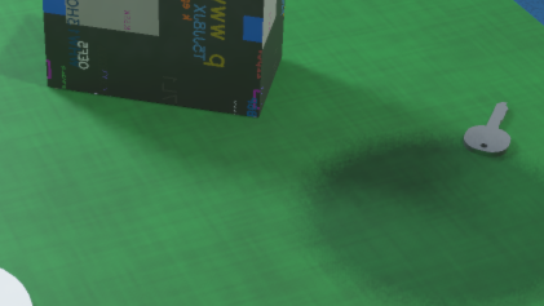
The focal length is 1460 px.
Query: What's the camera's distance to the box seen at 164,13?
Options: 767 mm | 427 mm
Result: 767 mm
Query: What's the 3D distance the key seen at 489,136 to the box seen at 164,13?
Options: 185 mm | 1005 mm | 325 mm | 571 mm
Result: 185 mm
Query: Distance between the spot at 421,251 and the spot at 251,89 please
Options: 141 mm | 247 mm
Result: 141 mm
